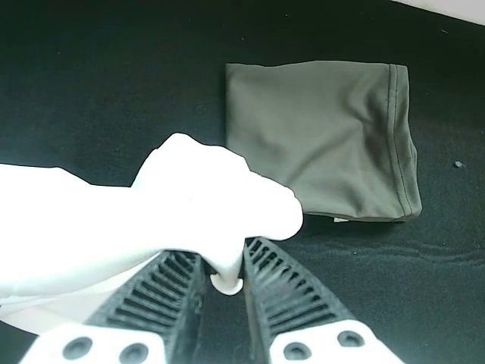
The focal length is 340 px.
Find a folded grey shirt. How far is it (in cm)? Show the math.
Position in the image: (318, 136)
Endpoints: (226, 141), (412, 141)
Span in the image = 412 − 226 = 186 px
Real span ≈ 17.1 cm
Distance from the camera = focal length × real span / span in the image = 340 × 17.1 / 186 = 31.3 cm
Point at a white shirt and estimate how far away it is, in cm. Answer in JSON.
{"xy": [212, 205], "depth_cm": 12.5}
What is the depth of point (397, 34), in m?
0.398
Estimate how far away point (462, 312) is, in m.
0.309
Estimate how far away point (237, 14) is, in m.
0.367
